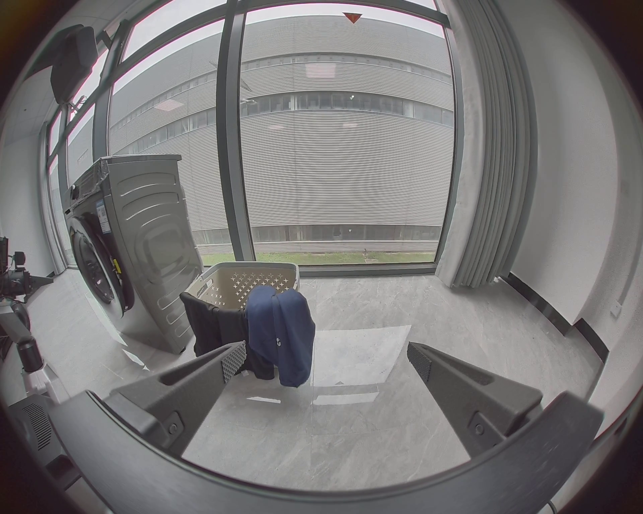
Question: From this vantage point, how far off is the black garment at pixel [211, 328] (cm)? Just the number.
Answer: 47

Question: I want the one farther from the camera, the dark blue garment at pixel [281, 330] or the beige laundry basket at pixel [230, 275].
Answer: beige laundry basket

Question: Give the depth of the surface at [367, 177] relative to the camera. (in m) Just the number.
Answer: 1.02

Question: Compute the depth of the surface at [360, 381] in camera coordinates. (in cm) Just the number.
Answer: 55

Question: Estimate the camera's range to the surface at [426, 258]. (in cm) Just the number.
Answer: 128

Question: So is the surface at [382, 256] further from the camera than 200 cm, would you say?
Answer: no

